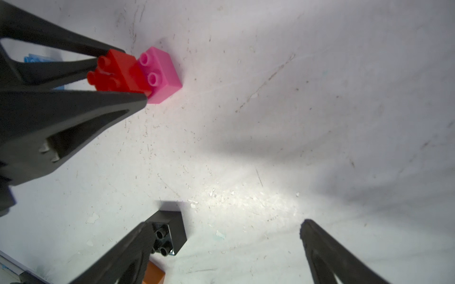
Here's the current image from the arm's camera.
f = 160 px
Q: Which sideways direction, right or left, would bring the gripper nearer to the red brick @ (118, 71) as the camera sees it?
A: left
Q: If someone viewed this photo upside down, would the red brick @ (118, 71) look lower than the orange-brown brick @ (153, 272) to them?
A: yes
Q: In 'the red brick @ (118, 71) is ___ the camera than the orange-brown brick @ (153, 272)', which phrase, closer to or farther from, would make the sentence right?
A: closer to
